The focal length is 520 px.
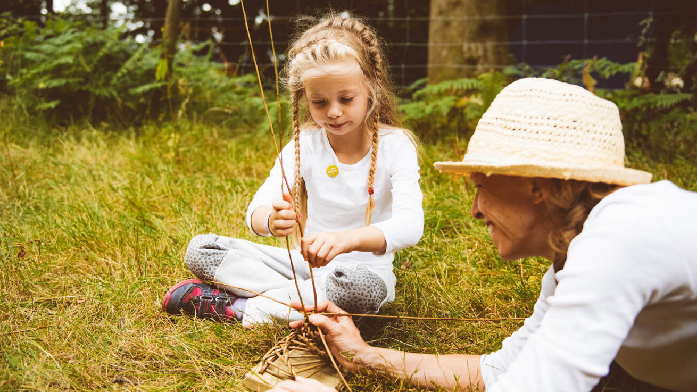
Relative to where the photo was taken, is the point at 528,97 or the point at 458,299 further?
the point at 458,299

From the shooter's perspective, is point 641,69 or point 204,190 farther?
point 641,69

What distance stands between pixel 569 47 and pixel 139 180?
5203 millimetres

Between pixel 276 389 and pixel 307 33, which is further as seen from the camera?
pixel 307 33

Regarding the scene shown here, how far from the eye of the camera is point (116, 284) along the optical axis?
7.43ft

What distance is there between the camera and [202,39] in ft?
23.5

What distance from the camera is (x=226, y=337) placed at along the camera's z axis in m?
1.92

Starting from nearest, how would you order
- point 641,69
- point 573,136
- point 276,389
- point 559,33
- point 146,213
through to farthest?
point 573,136 → point 276,389 → point 146,213 → point 641,69 → point 559,33

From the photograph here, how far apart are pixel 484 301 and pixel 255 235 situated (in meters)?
1.29

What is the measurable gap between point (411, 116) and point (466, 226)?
177cm

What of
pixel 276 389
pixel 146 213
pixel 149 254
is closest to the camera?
pixel 276 389

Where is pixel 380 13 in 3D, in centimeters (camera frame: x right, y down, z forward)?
(43, -249, 706)

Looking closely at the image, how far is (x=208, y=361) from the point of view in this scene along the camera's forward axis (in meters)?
1.76

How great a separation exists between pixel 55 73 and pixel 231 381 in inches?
168

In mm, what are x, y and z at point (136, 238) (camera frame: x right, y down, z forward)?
(-1018, 204, 2520)

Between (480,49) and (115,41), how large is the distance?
348cm

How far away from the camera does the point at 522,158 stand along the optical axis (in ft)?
3.72

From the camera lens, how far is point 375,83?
7.01 feet

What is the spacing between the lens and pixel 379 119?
87.7 inches

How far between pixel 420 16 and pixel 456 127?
314 cm

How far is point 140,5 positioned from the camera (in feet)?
23.3

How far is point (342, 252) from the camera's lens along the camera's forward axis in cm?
169

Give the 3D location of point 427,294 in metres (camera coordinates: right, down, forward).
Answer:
(0.34, 0.43, 2.26)
